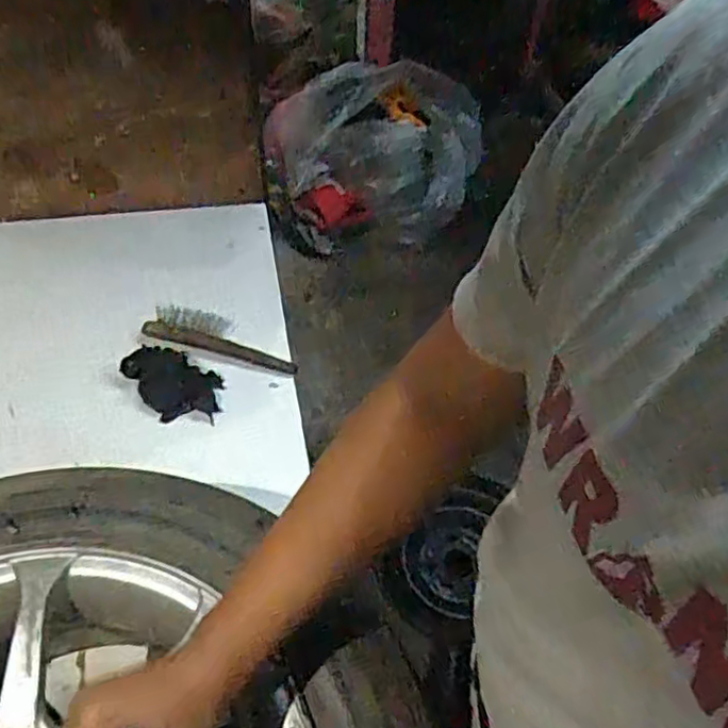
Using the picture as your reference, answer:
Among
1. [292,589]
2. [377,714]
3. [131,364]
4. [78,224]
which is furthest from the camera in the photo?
[78,224]

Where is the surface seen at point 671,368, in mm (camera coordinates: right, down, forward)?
(100, 2, 227)

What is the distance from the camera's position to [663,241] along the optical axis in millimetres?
242

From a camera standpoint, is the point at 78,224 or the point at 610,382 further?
the point at 78,224

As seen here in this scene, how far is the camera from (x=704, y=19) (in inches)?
9.75

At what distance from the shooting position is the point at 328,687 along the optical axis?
0.48 meters

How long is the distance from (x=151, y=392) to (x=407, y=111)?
1245 millimetres

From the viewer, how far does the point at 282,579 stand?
1.412ft

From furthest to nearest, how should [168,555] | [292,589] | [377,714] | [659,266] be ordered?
[168,555], [377,714], [292,589], [659,266]

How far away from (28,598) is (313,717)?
227 mm

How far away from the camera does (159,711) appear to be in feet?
1.31

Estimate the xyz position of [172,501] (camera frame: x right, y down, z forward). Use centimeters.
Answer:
(-15.9, 11.4, 57.7)

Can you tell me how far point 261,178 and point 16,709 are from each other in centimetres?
151.5

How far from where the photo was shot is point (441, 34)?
1.74m

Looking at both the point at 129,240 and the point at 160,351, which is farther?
the point at 129,240

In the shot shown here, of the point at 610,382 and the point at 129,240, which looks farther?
the point at 129,240

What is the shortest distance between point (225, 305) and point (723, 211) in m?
0.79

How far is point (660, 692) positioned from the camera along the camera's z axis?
24.5 centimetres

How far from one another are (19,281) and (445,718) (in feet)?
2.56

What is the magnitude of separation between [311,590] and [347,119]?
1.53 metres

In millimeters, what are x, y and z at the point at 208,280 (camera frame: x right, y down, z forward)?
(-221, -118, 983)

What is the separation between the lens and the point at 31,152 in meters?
1.02

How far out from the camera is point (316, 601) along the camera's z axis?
0.42m
